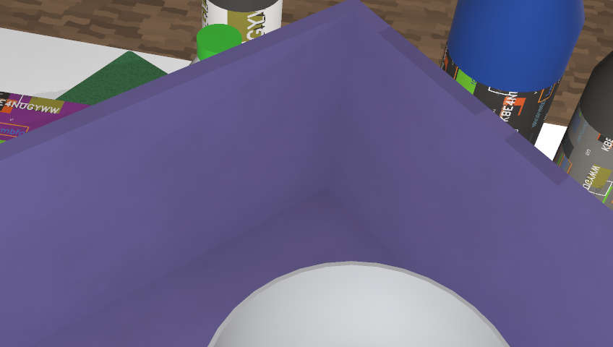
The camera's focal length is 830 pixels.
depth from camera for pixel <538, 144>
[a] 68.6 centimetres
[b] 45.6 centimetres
[a]
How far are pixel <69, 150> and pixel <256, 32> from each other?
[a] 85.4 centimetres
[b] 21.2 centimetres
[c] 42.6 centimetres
[b]
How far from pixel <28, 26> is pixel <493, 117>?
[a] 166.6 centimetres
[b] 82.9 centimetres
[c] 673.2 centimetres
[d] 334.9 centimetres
[a]
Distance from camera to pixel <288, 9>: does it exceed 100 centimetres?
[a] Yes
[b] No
[a]
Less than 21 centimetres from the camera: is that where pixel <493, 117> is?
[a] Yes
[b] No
[b]
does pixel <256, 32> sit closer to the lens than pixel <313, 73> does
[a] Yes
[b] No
[b]
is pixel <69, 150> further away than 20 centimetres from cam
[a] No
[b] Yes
[b]
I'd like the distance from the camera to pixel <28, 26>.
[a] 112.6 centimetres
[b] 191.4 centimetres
[b]
